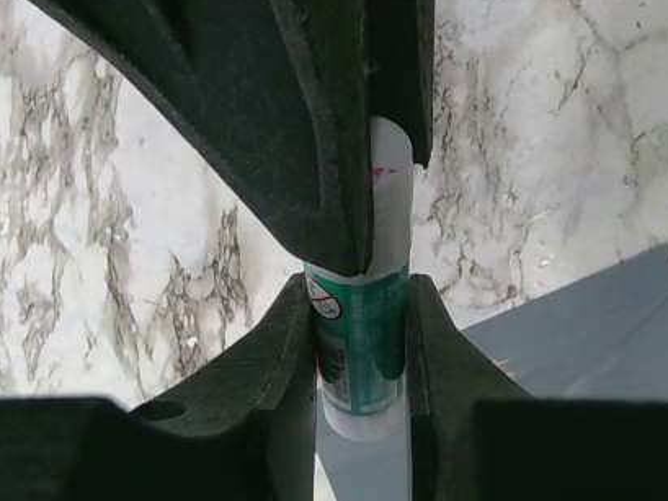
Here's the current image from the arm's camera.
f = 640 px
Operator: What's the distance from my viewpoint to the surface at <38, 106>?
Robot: Close to 45.8 cm.
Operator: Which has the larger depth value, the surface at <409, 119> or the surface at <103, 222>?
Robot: The surface at <103, 222>, by depth.
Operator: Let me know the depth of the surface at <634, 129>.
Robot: The surface at <634, 129> sits about 28.1 cm away.
